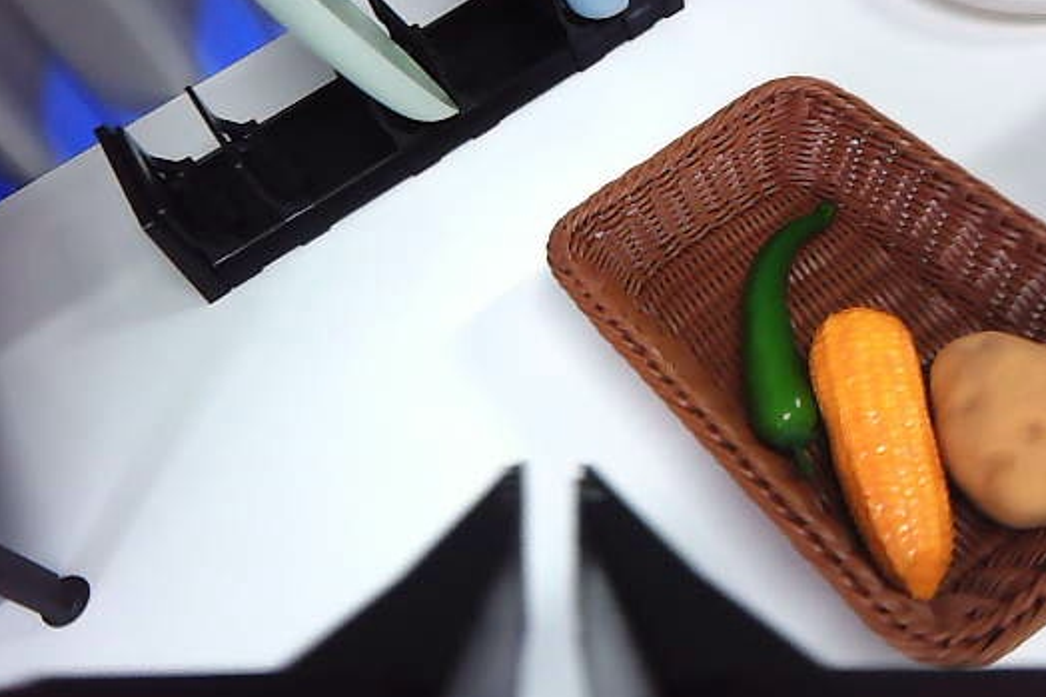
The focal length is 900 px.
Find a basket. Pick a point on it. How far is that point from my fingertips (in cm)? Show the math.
Where the fingertips would meet: pixel (549, 496), depth ~ 13.3 cm
Basket: pixel (927, 246), depth ~ 48.7 cm
Ahead = object depth - fingertip depth = 48.7 - 13.3 = 35.4 cm
Right of the fingertips ~ 20.2 cm
Down from the fingertips ~ -6.2 cm
Distance = sqrt(ahead**2 + right**2 + down**2) = sqrt(35.4**2 + 20.2**2 + (-6.2)**2) = 41.2 cm
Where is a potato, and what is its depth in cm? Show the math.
Location: (1017, 410)
Opposite edges: (1003, 334), (1034, 525)
Apparent size = sqrt((1034 - 1003)**2 + (525 - 334)**2) = 193 px
Actual size ~ 8.3 cm
Depth = focal length * actual size / apparent size = 900 * 8.3 / 193 = 38.7 cm
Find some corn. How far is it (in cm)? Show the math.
Location: (865, 366)
Opposite edges: (852, 310), (915, 595)
Apparent size = sqrt((915 - 852)**2 + (595 - 310)**2) = 292 px
Actual size ~ 13.0 cm
Depth = focal length * actual size / apparent size = 900 * 13.0 / 292 = 40.1 cm
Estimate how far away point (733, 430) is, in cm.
41.0
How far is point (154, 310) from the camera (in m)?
0.63
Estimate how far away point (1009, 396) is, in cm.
38.1
